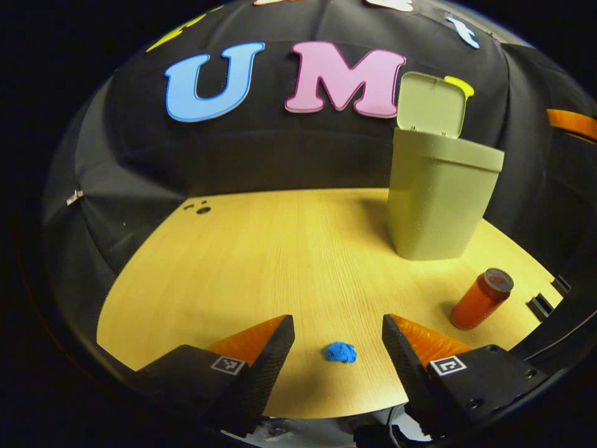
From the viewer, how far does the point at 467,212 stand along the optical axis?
0.925 feet

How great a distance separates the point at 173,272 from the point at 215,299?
0.146 metres

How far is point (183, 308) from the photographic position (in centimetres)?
28.2

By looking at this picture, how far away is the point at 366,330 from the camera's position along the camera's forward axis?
9.12 inches

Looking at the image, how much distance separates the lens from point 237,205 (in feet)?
2.081

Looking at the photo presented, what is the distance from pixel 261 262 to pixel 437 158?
1.255 ft

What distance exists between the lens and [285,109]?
496 mm

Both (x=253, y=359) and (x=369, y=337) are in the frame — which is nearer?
(x=253, y=359)

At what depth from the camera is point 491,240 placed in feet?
1.203

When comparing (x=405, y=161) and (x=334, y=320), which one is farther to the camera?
(x=405, y=161)

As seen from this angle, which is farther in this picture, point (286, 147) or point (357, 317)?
point (286, 147)

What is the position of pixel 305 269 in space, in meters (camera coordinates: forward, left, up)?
(0.362, -0.011, -0.095)

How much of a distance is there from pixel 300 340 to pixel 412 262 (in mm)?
274

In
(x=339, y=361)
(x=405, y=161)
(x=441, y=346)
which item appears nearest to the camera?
(x=441, y=346)

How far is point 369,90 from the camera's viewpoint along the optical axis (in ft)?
1.442

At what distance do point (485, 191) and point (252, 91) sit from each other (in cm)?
64.2

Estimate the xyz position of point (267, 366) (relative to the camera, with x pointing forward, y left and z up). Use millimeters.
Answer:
(81, 22, -86)

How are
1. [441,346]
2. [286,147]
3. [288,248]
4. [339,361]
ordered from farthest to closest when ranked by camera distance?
[286,147]
[288,248]
[339,361]
[441,346]

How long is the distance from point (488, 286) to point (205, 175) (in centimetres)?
81.9

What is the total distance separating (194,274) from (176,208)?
466mm

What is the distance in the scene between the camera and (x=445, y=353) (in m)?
0.060

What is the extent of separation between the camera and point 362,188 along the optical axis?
2.311 feet

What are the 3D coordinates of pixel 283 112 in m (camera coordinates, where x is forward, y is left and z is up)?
(0.504, 0.061, 0.369)
